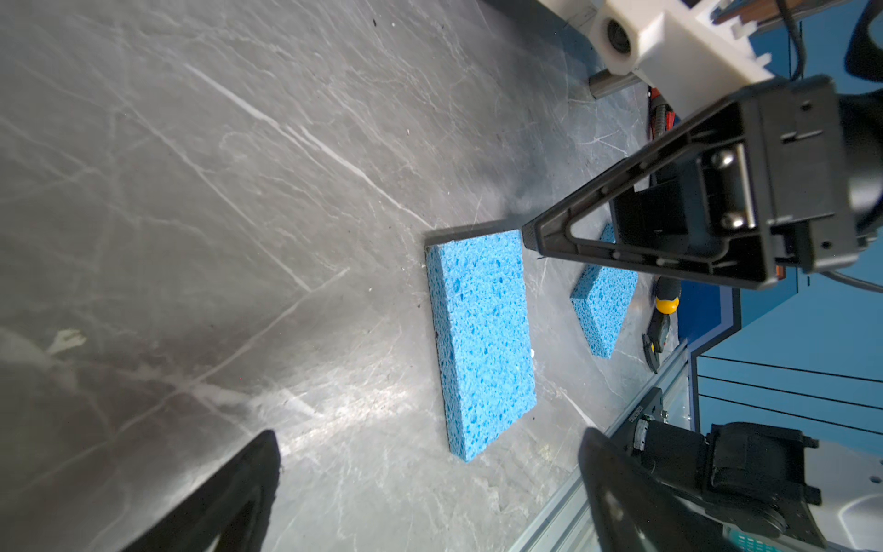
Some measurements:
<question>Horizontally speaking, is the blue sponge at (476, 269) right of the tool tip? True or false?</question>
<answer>True.</answer>
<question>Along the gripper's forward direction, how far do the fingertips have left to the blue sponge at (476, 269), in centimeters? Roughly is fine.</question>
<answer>11 cm.</answer>
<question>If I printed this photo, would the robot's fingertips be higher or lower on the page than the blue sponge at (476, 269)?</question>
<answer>Lower.</answer>
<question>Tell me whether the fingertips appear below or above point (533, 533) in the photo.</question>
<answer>Above.</answer>
